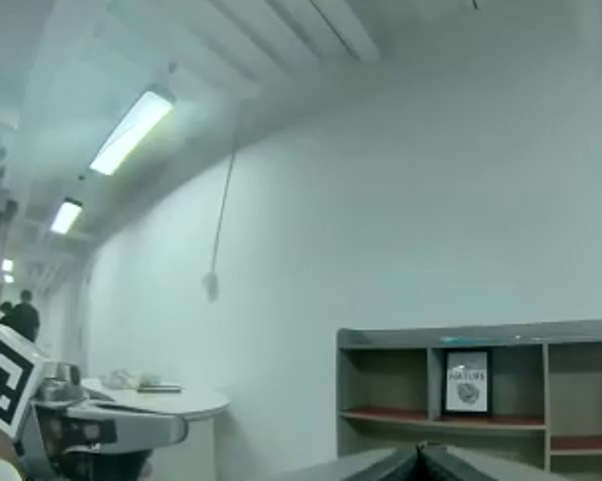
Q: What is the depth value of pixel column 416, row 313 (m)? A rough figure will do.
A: 0.91 m.
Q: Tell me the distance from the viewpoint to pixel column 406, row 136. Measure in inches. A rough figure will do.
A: 46 in.
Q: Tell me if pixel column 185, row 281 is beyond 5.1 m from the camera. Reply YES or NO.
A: NO.
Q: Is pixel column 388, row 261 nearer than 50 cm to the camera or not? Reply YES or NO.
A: NO.
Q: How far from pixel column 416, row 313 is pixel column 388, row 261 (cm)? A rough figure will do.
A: 22 cm.
